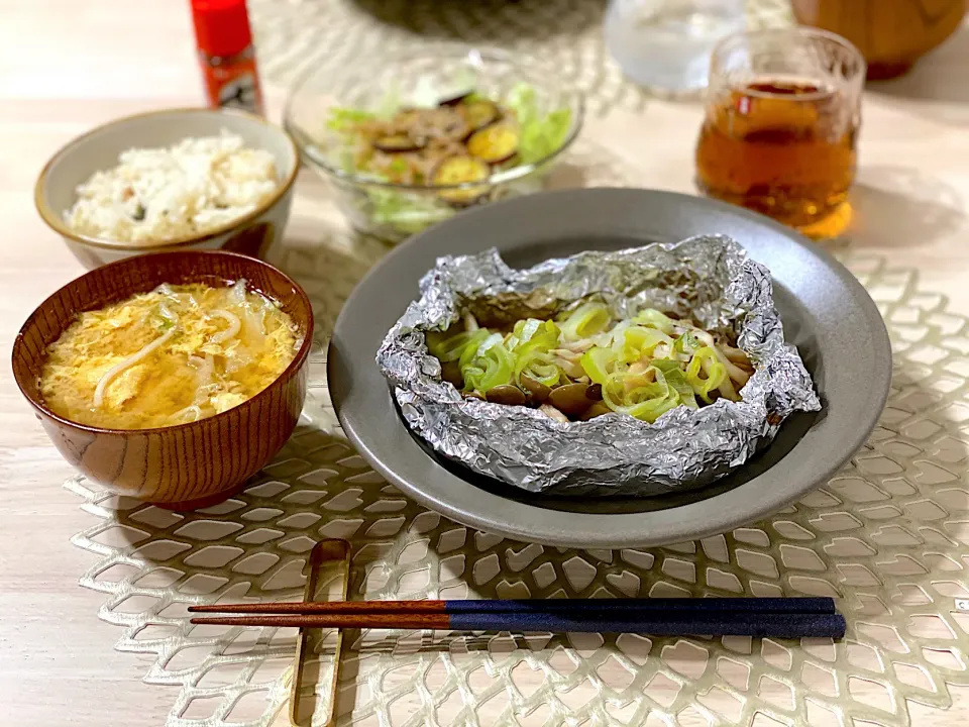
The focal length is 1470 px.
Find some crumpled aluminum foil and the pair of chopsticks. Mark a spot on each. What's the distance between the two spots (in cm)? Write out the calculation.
Crumpled aluminum foil: at (610, 435), depth ≈ 53.2 cm
Pair of chopsticks: at (552, 618), depth ≈ 52.6 cm
Offset across the image ≈ 6.8 cm
Depth offset = 53.2 - 52.6 = 0.6 cm
Straight-line distance = √(offset across the image² + depth offset²) = √(6.8² + 0.6²) = 6.8 cm
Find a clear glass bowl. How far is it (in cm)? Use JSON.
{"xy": [402, 90], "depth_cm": 82.3}
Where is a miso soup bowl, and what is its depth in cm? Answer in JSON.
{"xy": [179, 446], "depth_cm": 53.5}
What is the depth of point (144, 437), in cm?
52.8
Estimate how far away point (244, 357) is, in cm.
57.7
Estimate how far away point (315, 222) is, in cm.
74.2
